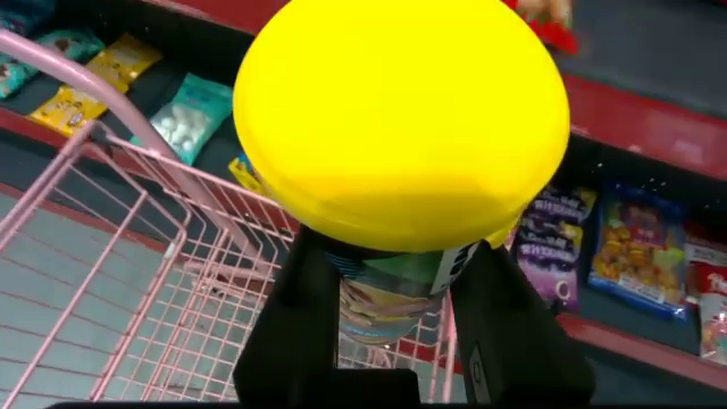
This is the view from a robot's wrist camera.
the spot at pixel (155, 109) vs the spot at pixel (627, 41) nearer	The spot at pixel (627, 41)
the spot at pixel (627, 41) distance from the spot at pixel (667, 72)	4 cm
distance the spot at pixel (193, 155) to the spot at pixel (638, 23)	66 cm
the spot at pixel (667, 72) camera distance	29 cm
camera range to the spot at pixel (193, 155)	68 cm
